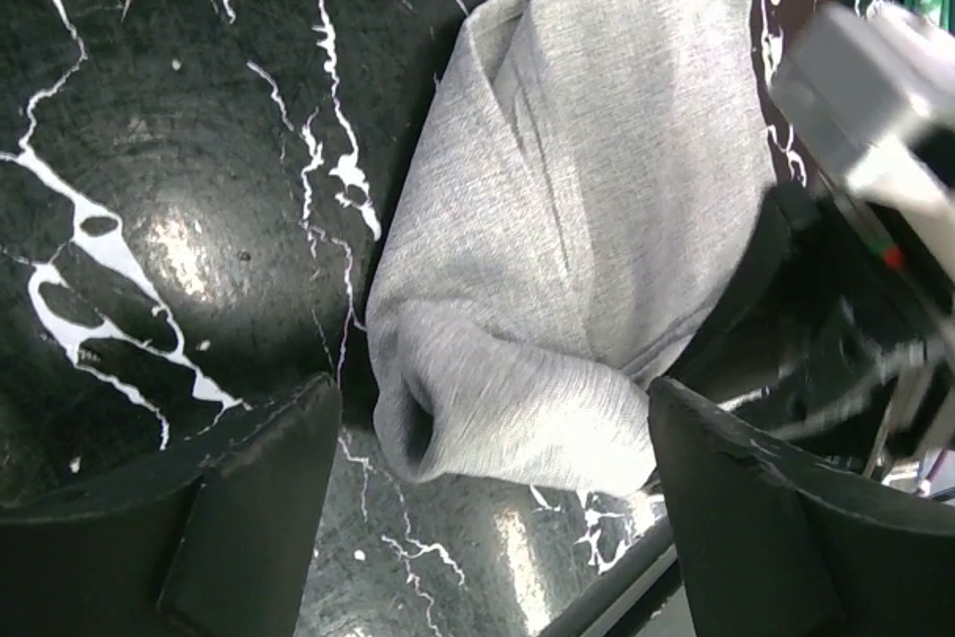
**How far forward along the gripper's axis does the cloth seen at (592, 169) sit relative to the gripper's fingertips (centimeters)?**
Approx. 12.3 cm.

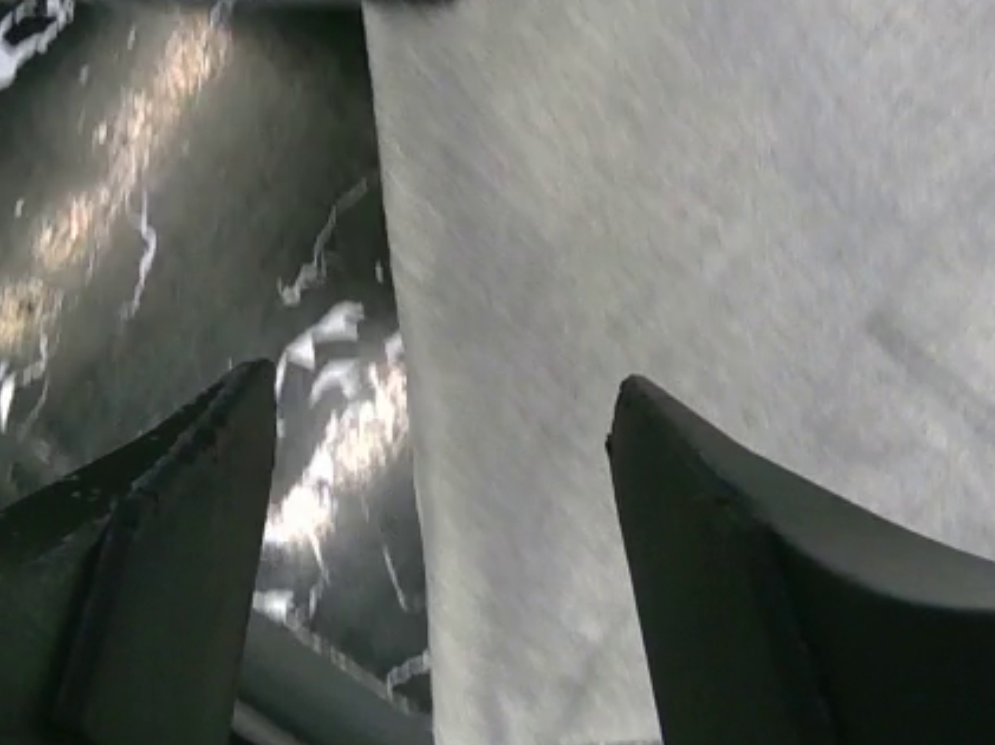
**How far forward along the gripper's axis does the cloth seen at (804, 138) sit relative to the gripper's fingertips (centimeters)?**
Approx. 8.9 cm.

